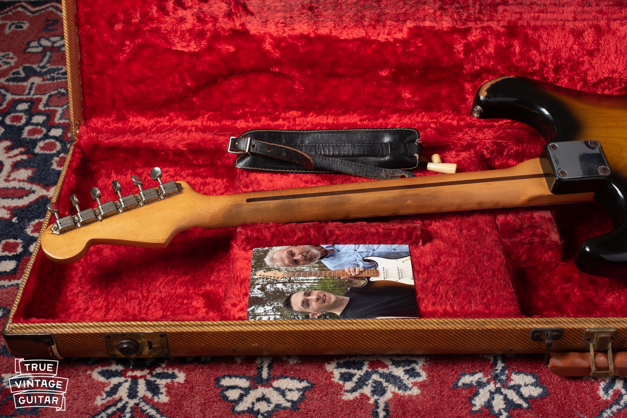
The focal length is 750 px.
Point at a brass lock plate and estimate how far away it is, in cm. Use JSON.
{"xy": [137, 342], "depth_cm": 79.5}
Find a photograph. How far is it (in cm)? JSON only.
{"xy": [332, 283], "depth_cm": 84.2}
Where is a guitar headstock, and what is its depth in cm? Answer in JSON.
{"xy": [122, 219], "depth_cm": 81.6}
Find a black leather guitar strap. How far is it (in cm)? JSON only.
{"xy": [330, 151], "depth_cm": 97.3}
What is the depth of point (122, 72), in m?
0.96
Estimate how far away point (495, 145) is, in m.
0.98
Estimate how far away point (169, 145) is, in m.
0.98
